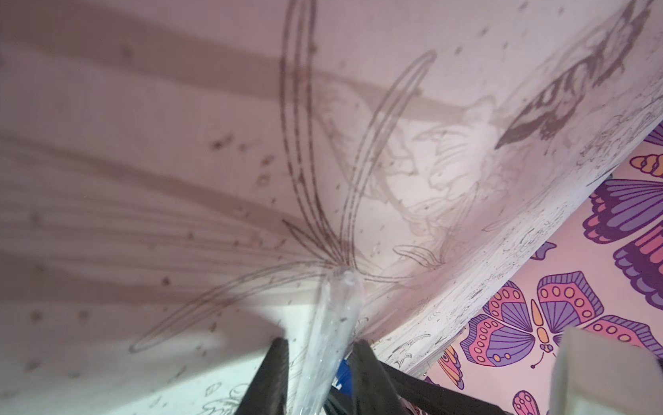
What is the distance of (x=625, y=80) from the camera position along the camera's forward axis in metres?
0.141

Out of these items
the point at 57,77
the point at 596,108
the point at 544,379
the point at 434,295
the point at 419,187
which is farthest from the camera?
the point at 544,379

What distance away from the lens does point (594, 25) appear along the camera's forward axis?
8.6cm

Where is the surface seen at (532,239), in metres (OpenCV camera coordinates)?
(0.229, 0.034, 0.315)

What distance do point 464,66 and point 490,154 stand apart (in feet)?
0.157

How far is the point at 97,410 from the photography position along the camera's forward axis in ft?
0.200

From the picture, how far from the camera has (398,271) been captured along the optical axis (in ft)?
0.397

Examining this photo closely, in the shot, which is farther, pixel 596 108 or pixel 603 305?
pixel 603 305

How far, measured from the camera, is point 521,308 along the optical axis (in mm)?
478

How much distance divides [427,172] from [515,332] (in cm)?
54.8

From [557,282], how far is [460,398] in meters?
0.407

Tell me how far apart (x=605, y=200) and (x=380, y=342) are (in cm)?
40.8

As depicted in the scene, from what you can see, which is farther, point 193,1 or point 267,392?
point 267,392

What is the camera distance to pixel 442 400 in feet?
0.468

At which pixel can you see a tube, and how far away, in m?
[324, 341], 0.111 m

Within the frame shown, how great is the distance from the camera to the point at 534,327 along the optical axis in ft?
1.527

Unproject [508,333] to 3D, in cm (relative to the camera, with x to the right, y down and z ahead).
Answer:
(31.8, 21.2, 49.8)

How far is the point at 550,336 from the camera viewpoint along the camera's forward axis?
450mm
